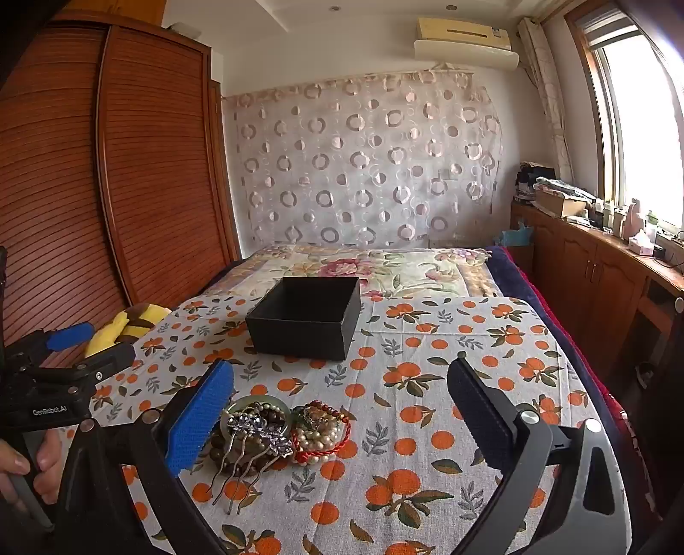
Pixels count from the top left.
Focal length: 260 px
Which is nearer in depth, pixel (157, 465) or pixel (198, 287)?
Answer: pixel (157, 465)
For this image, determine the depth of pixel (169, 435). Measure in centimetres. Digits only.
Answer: 5.6
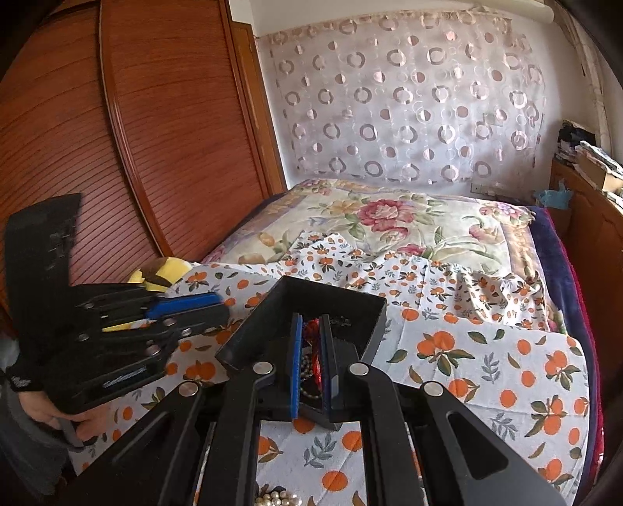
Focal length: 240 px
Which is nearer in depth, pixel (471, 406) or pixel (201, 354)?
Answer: pixel (471, 406)
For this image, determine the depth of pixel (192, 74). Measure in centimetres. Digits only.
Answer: 72.2
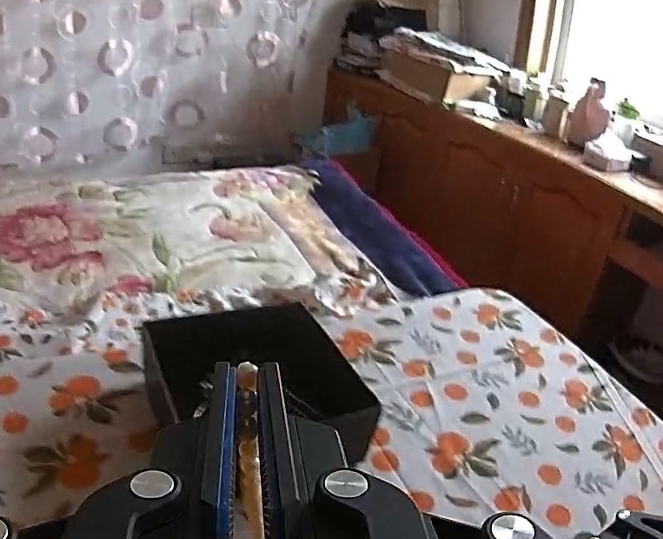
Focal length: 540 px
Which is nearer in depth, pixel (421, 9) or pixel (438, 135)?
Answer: pixel (438, 135)
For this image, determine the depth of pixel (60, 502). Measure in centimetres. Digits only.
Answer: 27.5
